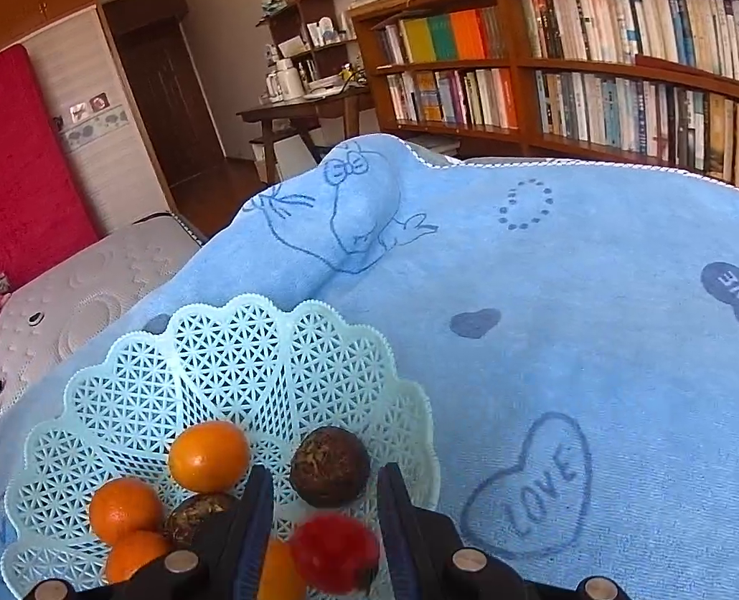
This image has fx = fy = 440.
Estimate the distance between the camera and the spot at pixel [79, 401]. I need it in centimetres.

about 21.4cm

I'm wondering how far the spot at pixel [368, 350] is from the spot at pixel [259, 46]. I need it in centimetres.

about 371.9cm

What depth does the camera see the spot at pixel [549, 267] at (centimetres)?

about 31.8cm

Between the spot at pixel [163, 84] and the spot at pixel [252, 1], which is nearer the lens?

the spot at pixel [252, 1]

